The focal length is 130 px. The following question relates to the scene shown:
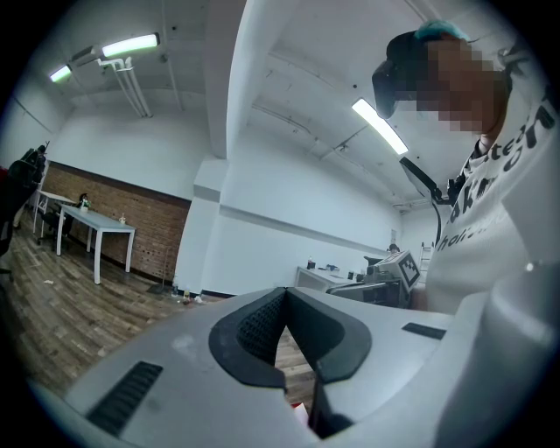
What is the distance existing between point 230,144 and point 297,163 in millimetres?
1325

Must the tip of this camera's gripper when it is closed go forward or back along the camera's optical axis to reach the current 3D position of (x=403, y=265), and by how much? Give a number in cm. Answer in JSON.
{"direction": "forward", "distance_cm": 8.1}

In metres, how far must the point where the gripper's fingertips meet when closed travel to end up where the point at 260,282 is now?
2.309

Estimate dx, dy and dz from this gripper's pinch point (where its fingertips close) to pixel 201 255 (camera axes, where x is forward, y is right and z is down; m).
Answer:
(1.606, -1.193, 0.401)

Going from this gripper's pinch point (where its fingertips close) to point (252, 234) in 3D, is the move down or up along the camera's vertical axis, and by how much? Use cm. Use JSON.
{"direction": "down", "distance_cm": 12.0}

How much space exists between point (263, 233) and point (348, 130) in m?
2.433

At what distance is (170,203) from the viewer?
1.742m

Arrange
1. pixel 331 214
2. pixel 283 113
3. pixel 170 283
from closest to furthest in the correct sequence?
pixel 170 283, pixel 283 113, pixel 331 214

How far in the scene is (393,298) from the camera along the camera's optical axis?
0.176 meters

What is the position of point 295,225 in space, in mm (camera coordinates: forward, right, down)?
(2359, 212, 28)

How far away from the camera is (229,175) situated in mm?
1989

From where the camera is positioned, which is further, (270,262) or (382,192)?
(382,192)

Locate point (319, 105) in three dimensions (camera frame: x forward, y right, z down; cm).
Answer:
(167.8, 58.6, -191.9)

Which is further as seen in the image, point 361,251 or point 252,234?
point 361,251

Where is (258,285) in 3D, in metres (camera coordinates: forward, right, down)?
(2.150, -0.432, 1.075)

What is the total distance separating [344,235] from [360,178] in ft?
5.312

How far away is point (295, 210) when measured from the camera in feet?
7.800

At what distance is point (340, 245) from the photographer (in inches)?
113.37

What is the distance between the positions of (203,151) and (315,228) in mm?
2456

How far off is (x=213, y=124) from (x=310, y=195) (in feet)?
6.394

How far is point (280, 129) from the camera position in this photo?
2.194 metres

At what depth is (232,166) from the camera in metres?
2.012

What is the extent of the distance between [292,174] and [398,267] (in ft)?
8.000

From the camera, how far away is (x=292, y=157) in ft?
8.016

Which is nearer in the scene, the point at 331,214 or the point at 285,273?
the point at 285,273

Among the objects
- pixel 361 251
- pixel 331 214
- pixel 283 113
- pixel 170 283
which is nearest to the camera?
pixel 170 283

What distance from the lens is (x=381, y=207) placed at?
3454 mm
